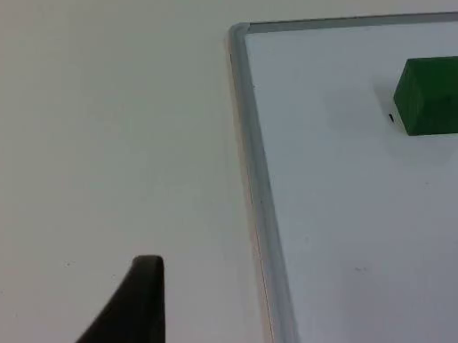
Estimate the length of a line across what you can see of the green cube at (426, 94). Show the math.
True size ≈ 6.6 cm
Edges: (426, 59), (426, 134)
Apparent size = 134 − 59 = 75 px
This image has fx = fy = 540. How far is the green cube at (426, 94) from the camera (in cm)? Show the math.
Distance from the camera = focal length × true size / apparent size = 540 × 6.6 / 75 = 47.5 cm
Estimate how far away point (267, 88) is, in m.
0.539
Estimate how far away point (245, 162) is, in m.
0.479
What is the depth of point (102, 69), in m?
0.562
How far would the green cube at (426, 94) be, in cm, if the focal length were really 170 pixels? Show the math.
Distance from the camera = focal length × true size / apparent size = 170 × 6.6 / 75 = 15.0 cm
